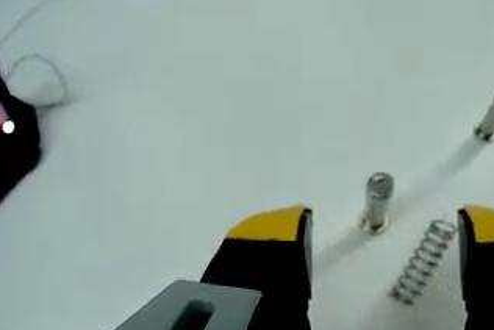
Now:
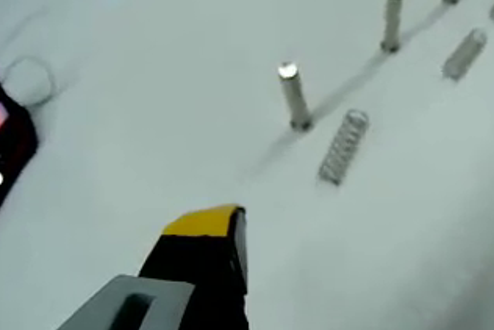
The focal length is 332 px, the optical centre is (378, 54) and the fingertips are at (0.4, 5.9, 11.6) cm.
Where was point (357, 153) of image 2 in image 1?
[438, 268]
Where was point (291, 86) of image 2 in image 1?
[375, 189]
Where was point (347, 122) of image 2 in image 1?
[431, 233]
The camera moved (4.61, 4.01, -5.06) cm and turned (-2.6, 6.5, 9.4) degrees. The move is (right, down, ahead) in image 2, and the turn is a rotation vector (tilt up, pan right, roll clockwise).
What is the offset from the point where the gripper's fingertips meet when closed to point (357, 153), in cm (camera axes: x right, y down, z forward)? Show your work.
Same point in image 1: (438, 268)
Lens distortion: too large to triangulate
Depth ≈ 21.0 cm
Right of the camera ≈ -1.4 cm
Down from the camera ≈ 6.5 cm
Offset = (right, down, depth) - fingertips = (-1.4, 6.5, 21.0) - (0.4, 5.9, 11.6) = (-1.8, 0.6, 9.4) cm
Between the fingers? no
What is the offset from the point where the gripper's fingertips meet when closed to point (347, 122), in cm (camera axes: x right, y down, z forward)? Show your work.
Same point in image 1: (431, 233)
Lens distortion: too large to triangulate
Depth ≈ 22.5 cm
Right of the camera = (x - centre x) · depth / focal length = (347 - 378) · 22.5 / 332 = -2.1 cm
Down from the camera = (y - centre y) · depth / focal length = (122 - 54) · 22.5 / 332 = 4.6 cm
Offset = (right, down, depth) - fingertips = (-2.1, 4.6, 22.5) - (0.4, 5.9, 11.6) = (-2.5, -1.3, 10.9) cm
Between the fingers? no
